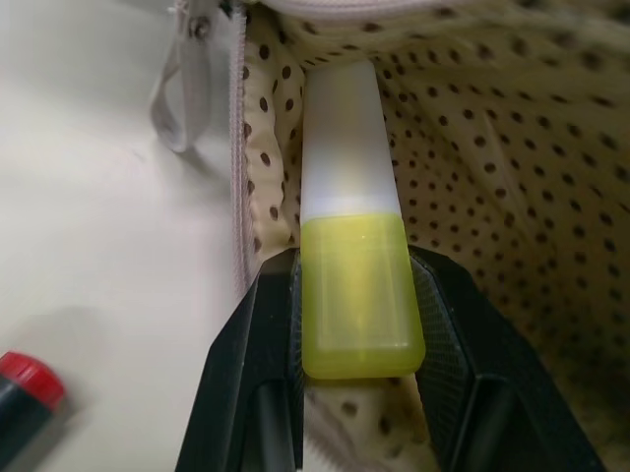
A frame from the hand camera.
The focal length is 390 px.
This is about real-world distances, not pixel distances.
- Any idea how far the point at column 313, row 258 is from the point at column 234, row 351? Tell me briefly.
- ~3.2 cm
- Any idea how far the point at column 271, row 35 is from the point at column 349, row 122? Tell me briefly.
- ~3.2 cm
- Any idea how far the point at column 227, row 324 is from the point at column 344, row 281? Tell me briefly.
- ~2.7 cm
